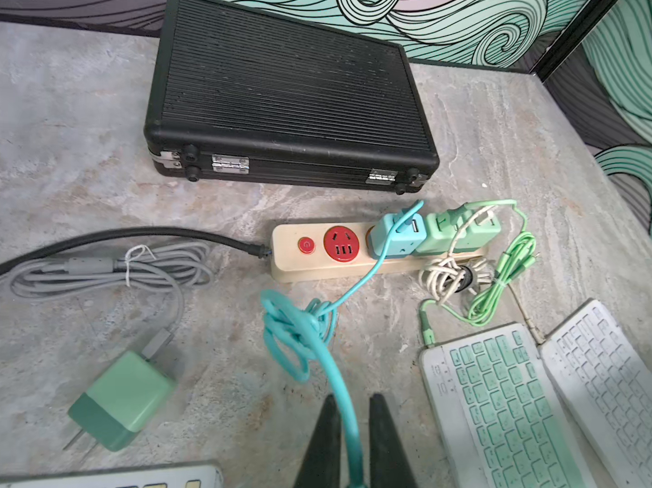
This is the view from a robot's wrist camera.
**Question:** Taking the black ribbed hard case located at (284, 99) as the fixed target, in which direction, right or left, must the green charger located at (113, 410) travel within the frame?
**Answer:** right

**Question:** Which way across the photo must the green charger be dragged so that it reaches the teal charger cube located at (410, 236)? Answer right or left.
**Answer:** right

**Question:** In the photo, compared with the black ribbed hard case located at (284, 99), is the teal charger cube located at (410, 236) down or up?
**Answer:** down

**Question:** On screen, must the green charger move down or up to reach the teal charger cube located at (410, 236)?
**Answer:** up

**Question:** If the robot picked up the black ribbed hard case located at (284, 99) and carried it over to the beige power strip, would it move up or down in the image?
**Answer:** down

